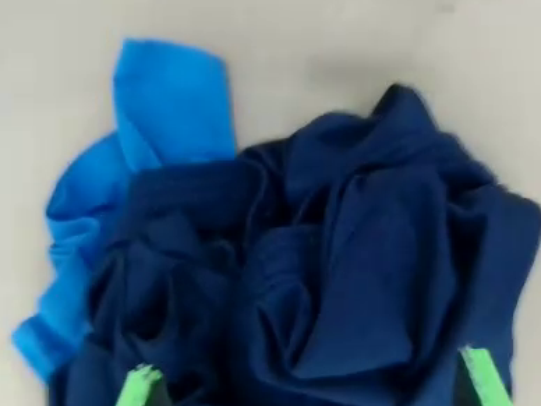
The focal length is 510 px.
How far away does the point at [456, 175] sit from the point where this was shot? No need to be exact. 9 inches
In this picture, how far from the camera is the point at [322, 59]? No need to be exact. 13 inches
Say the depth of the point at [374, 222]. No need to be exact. 8 inches
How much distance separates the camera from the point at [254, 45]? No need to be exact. 13 inches
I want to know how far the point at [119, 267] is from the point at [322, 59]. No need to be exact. 7 inches
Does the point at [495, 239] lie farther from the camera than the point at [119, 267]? No
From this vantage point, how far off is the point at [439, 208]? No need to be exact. 8 inches
